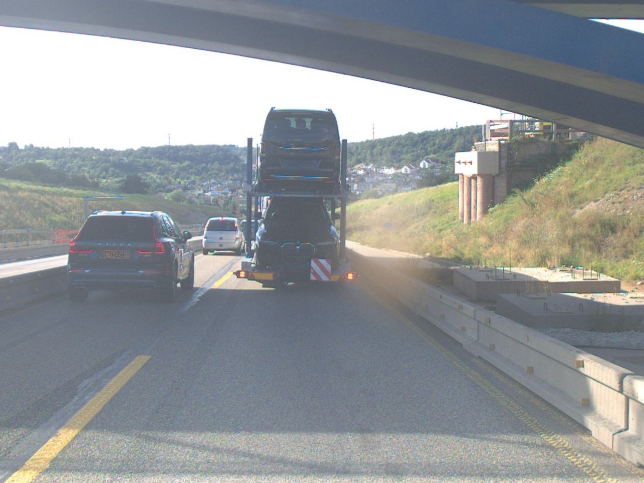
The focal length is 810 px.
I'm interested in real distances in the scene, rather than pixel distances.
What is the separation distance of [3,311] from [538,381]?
8.98 meters

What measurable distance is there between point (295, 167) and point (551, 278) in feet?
28.2

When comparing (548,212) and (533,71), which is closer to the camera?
(533,71)

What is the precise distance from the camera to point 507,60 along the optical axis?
50.4 ft

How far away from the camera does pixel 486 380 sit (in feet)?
26.1

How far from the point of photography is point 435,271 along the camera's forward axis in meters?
25.0

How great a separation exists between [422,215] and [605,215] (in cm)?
3907

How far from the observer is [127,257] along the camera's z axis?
43.8 feet

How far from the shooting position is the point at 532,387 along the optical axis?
7.59 meters

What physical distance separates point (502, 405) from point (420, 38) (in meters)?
9.33

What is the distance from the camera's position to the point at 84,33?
20.6m

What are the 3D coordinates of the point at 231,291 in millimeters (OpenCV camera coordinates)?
(-1943, 1011, 17190)

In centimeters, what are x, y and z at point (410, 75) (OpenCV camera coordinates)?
(211, -380, 1923)

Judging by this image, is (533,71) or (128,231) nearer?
(128,231)

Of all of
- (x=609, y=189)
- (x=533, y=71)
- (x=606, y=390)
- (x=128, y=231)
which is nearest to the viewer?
(x=606, y=390)

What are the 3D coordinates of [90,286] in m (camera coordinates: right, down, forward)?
(-3.86, 0.71, 13.33)

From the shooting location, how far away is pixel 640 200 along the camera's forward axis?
3027 centimetres

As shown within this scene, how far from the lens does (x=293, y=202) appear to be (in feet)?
61.3

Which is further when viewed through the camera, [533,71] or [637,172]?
[637,172]

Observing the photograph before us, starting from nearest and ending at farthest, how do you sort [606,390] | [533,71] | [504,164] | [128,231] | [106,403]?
[606,390] → [106,403] → [128,231] → [533,71] → [504,164]

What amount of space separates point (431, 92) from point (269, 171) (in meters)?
6.14

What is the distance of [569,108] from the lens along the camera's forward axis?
64.0ft

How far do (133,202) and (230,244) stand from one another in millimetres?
21042
